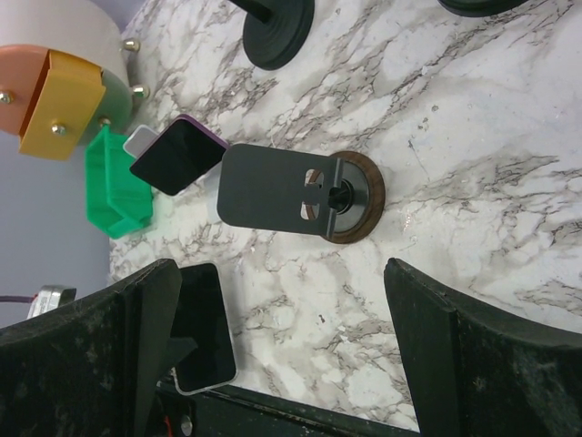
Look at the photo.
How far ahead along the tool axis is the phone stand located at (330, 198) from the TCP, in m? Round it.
About 0.13 m

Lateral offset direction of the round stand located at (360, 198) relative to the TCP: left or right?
Right

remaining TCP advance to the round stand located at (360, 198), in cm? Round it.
About 15 cm

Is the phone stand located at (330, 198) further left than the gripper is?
No

